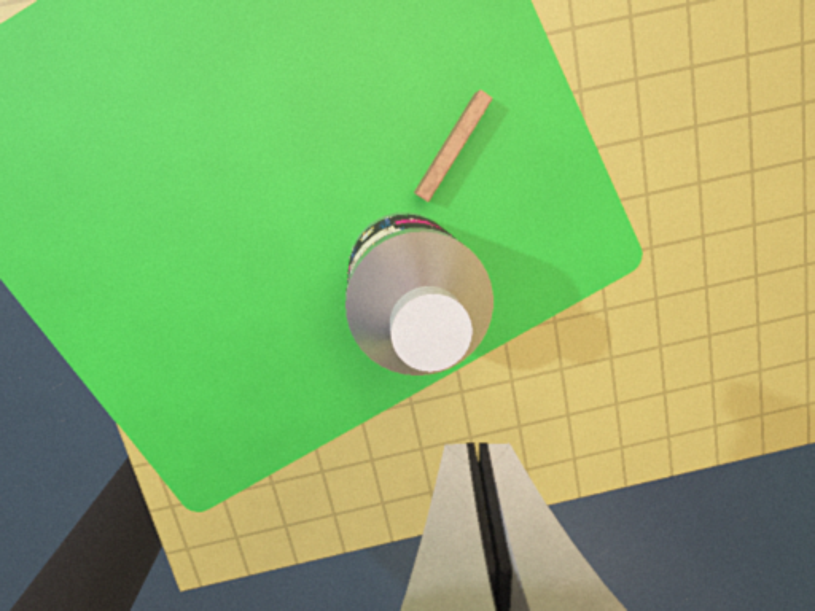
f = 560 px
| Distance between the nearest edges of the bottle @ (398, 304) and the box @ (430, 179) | 0.009m |
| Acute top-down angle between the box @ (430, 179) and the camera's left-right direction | 58 degrees |
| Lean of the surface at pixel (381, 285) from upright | 37 degrees |
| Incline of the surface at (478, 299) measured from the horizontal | 53 degrees |
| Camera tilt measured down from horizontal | 75 degrees |
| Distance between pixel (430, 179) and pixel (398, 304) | 0.117m |
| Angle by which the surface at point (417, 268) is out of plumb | 37 degrees |
